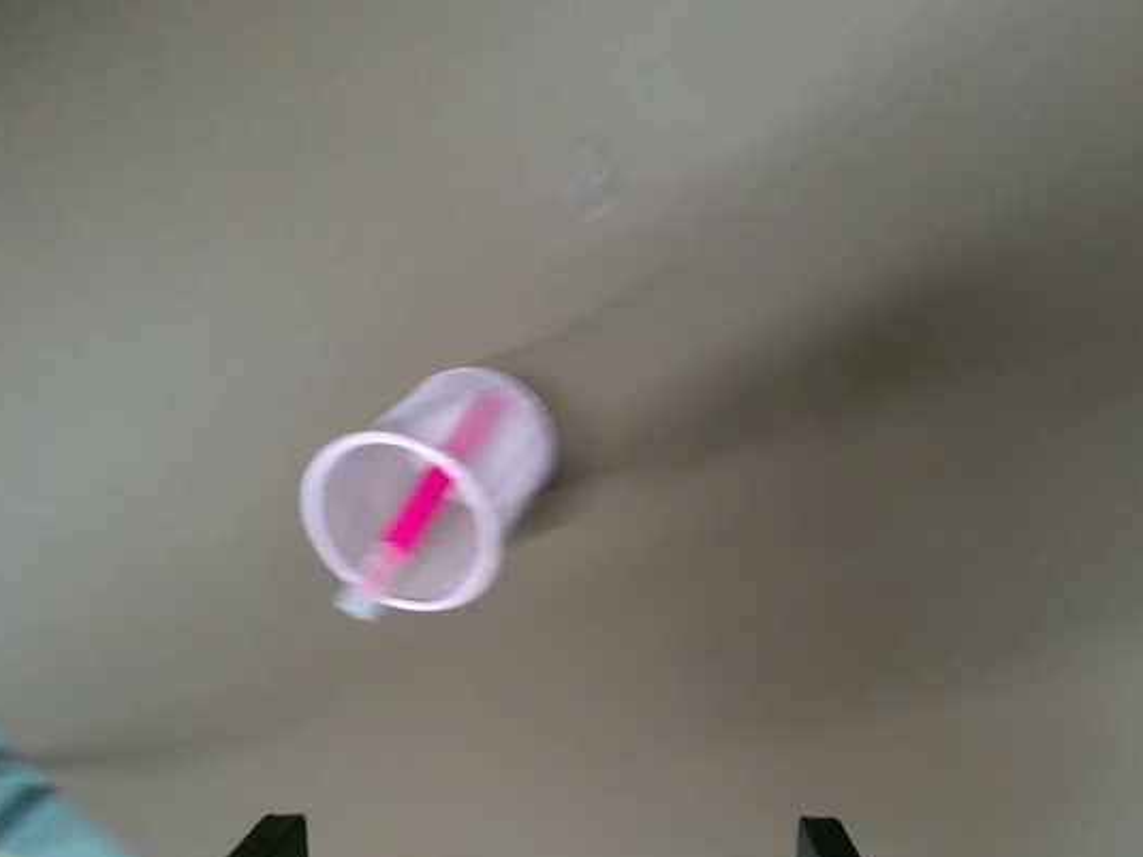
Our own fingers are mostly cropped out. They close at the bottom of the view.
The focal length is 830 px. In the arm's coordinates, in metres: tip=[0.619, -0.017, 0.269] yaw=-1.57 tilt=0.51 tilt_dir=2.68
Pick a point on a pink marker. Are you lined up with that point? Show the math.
Pink marker: at (424, 509)
Spot straight below the gripper: (724, 362)
Offset right in the image ~ -0.131 m
Offset up in the image ~ -0.059 m
Image right, in the arm's axes = (cos(yaw), sin(yaw)) = (cos(-1.57), sin(-1.57)) = (0.001, -1.000)
Image up, in the arm's axes = (-sin(yaw), cos(yaw)) = (1.000, 0.001)
Move = offset right * image right + offset up * image up = -0.131 * (0.001, -1.000) + (-0.059) * (1.000, 0.001) = (-0.059, 0.131) m
New position = tip + move = (0.619, -0.017) + (-0.059, 0.131) = (0.560, 0.114) m
Length of the move = sqrt((-0.059)**2 + 0.131**2) = 0.144 m
Lined up (within 0.02 m)? 0.144 >= 0.02, so no
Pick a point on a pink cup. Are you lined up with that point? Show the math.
Pink cup: at (507, 437)
Spot straight below the gripper: (724, 362)
Offset right in the image ~ -0.093 m
Offset up in the image ~ -0.026 m
Image right, in the arm's axes = (cos(yaw), sin(yaw)) = (cos(-1.57), sin(-1.57)) = (0.001, -1.000)
Image up, in the arm's axes = (-sin(yaw), cos(yaw)) = (1.000, 0.001)
Move = offset right * image right + offset up * image up = -0.093 * (0.001, -1.000) + (-0.026) * (1.000, 0.001) = (-0.026, 0.093) m
New position = tip + move = (0.619, -0.017) + (-0.026, 0.093) = (0.593, 0.076) m
Length of the move = sqrt((-0.026)**2 + 0.093**2) = 0.097 m
Lined up (within 0.02 m)? 0.097 >= 0.02, so no
